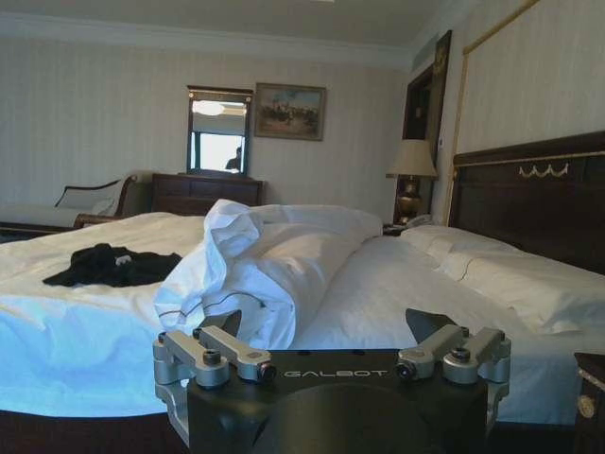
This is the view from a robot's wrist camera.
Question: need distance the spot at pixel [24, 338] to the spot at pixel [335, 144]
(Unit: meters) Digits only.
Answer: 3.89

Question: The spot at pixel [129, 359] or the spot at pixel [335, 144]: which one is nearer the camera?
Answer: spot at pixel [129, 359]

Question: The spot at pixel [171, 135] is how far from the camera (meters)? Digits only.
Answer: 4.31

Question: What's the range from the camera to the spot at pixel [24, 338] (meters)? Digits only.
Answer: 0.80

Question: distance camera the spot at pixel [142, 114]
(Unit: meters) Digits only.
Answer: 4.28

